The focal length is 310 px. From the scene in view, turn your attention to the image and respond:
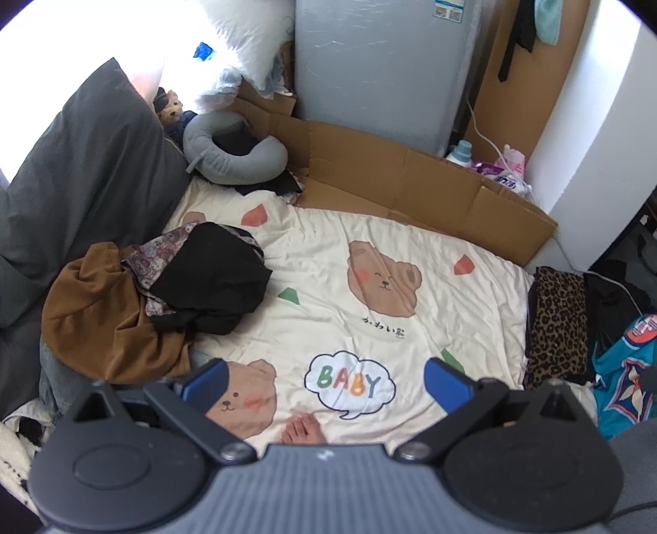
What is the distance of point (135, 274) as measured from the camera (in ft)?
1.79

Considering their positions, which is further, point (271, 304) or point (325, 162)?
point (325, 162)

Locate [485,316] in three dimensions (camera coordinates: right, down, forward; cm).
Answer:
(38.9, 8.1, 67.1)

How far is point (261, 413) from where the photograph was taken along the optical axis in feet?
1.70

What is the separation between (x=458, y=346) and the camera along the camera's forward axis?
0.62m

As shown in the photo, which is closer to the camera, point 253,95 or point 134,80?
point 134,80

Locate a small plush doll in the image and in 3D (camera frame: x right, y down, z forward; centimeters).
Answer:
[168,108], at (-44.7, -49.8, 66.9)

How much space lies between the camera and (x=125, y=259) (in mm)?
526

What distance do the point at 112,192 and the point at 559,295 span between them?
1130mm

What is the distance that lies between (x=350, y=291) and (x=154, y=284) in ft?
1.40

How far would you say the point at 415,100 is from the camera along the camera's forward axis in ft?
2.08

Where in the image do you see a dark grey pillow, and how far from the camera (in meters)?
(82, 173), 0.459 meters

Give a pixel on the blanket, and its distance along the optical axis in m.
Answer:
(328, 288), 0.677 m

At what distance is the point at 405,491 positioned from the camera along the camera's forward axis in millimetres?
45

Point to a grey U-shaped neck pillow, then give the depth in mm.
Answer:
(234,154), 790 mm

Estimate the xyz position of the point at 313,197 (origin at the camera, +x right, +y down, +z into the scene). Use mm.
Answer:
(-40, -267, 913)

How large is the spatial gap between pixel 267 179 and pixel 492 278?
0.67 metres

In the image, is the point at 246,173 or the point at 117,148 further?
the point at 246,173

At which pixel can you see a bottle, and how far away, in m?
(462,152), 0.725 m

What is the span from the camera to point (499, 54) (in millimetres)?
582

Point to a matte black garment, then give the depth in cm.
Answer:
[213, 275], 58.9 cm

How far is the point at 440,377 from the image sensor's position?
11.5 cm

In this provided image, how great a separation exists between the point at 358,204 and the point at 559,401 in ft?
2.83
